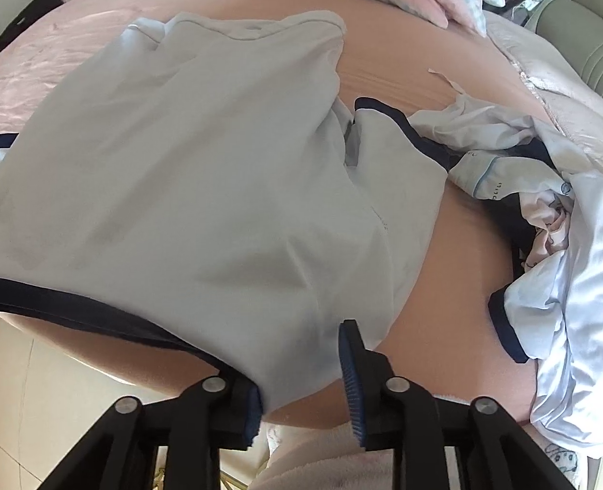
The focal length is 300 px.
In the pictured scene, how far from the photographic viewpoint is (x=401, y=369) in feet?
0.538

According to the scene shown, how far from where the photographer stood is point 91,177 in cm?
15.6

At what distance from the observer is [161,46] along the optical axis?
27.5cm

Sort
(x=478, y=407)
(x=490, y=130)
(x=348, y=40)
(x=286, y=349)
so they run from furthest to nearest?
1. (x=348, y=40)
2. (x=490, y=130)
3. (x=286, y=349)
4. (x=478, y=407)

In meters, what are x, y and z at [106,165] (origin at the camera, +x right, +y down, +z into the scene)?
(-0.132, -0.054, 0.164)

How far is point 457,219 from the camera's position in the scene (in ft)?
0.733

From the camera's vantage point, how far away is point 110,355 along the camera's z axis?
146 millimetres

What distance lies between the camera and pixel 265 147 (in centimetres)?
17.6

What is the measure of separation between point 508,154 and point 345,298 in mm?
208

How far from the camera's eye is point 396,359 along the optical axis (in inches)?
6.56

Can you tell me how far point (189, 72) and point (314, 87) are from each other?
12.7 cm

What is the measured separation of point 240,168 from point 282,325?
0.314 ft

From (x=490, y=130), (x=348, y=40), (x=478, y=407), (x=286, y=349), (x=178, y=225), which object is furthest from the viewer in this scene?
(x=348, y=40)

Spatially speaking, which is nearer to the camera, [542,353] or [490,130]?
[542,353]

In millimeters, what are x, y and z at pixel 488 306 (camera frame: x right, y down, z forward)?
(135, 44, 181)

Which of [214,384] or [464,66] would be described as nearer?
[214,384]

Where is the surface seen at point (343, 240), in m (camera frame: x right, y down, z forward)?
(0.020, -0.002, 0.139)

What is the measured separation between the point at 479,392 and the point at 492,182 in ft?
0.524

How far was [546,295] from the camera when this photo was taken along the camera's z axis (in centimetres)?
15.5

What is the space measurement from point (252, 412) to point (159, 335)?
0.053 meters

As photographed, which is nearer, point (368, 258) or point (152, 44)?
point (368, 258)

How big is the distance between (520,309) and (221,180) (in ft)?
0.696

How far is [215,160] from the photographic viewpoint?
16.8cm
